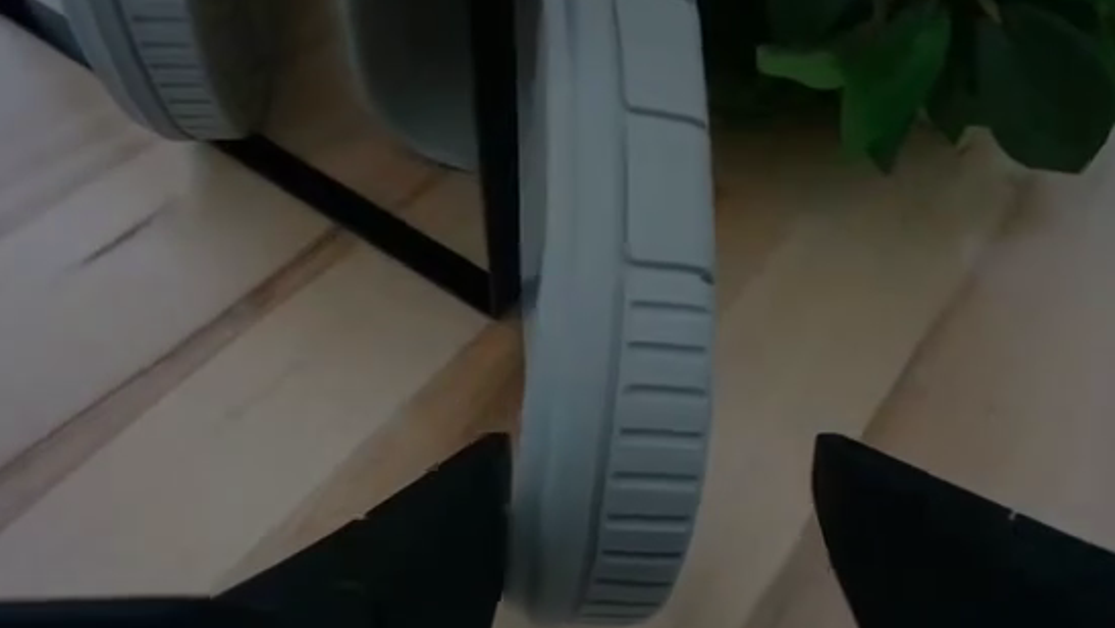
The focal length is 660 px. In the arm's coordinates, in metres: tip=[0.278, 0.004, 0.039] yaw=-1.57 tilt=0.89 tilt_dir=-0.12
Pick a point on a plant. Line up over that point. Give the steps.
Plant: pixel (1030, 60)
Where the gripper would land: (666, 470)
Error right in the picture ≈ 0.092 m
Error up in the picture ≈ 0.103 m
Picture right, in the arm's axes = (cos(yaw), sin(yaw)) = (cos(-1.57), sin(-1.57)) = (0.001, -1.000)
Picture up, in the arm's axes = (-sin(yaw), cos(yaw)) = (1.000, 0.001)
Move = error right × picture right + error up × picture up = 0.092 × (0.001, -1.000) + 0.103 × (1.000, 0.001) = (0.103, -0.092) m
New position = tip + move = (0.278, 0.004) + (0.103, -0.092) = (0.381, -0.088) m
Distance to move = √(0.103² + (-0.092)²) = 0.138 m
Lined up before the move (within 0.02 m)? 0.138 ≥ 0.02, so no
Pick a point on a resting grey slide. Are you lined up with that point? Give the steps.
Resting grey slide: pixel (174, 39)
Where the gripper would land: (666, 470)
Error right in the picture ≈ -0.111 m
Error up in the picture ≈ 0.103 m
Picture right, in the arm's axes = (cos(yaw), sin(yaw)) = (cos(-1.57), sin(-1.57)) = (0.001, -1.000)
Picture up, in the arm's axes = (-sin(yaw), cos(yaw)) = (1.000, 0.001)
Move = error right × picture right + error up × picture up = -0.111 × (0.001, -1.000) + 0.103 × (1.000, 0.001) = (0.103, 0.111) m
New position = tip + move = (0.278, 0.004) + (0.103, 0.111) = (0.381, 0.115) m
Distance to move = √(0.103² + 0.111²) = 0.151 m
Lined up (within 0.02 m)? 0.151 ≥ 0.02, so no
